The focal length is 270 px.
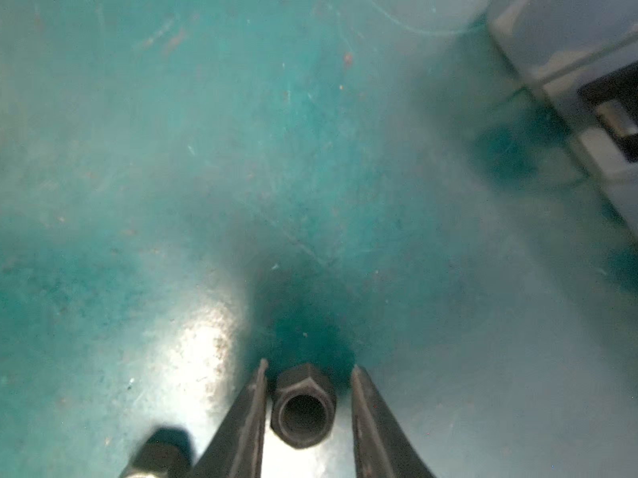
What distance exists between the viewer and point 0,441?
0.294 ft

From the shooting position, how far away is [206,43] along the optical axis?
0.086 m

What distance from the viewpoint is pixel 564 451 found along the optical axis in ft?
0.366

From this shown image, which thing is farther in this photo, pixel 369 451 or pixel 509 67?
pixel 509 67

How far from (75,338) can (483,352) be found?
14.5cm

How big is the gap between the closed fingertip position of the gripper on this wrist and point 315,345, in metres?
0.013

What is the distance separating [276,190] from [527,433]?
0.129 metres

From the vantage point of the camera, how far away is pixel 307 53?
8.9 cm

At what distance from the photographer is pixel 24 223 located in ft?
0.277

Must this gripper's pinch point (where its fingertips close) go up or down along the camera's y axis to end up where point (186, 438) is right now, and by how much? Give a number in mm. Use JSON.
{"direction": "down", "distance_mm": 19}

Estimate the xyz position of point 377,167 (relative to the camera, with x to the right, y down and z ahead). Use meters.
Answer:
(0.020, -0.023, 0.095)

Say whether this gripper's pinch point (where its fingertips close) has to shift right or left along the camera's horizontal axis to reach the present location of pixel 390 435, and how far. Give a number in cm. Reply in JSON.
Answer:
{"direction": "right", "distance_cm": 2.2}

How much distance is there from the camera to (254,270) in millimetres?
93

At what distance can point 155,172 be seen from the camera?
87 millimetres

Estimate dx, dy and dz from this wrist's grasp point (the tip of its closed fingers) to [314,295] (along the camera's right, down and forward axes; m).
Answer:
(0.003, -0.029, 0.001)

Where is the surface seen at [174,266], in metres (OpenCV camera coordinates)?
(-0.050, 0.009, 0.091)

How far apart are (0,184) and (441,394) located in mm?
166

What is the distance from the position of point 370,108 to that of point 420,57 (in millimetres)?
24

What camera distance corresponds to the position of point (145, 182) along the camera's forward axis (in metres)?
0.087

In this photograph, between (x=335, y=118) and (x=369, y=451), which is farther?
(x=335, y=118)

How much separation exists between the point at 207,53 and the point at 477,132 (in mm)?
96

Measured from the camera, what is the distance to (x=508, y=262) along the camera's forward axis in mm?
103

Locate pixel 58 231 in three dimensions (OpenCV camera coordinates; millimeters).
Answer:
(-87, -2, 86)

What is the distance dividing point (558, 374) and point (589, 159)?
0.077 metres
